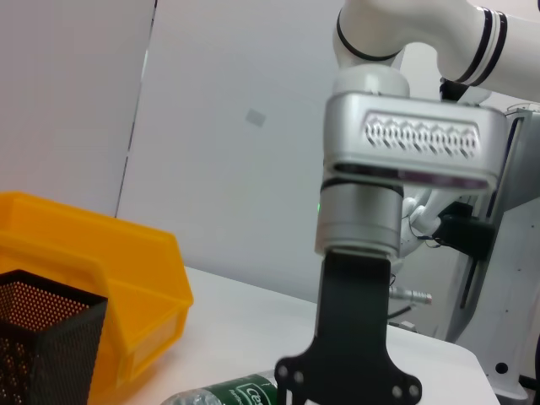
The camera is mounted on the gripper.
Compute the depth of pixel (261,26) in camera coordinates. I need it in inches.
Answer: 32.4in
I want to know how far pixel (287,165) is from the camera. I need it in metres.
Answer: 0.832m
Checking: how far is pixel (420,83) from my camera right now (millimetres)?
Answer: 2533mm
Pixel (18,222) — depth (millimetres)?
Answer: 531mm
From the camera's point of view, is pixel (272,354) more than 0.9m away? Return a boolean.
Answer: False
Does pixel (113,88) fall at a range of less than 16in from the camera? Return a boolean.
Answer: False
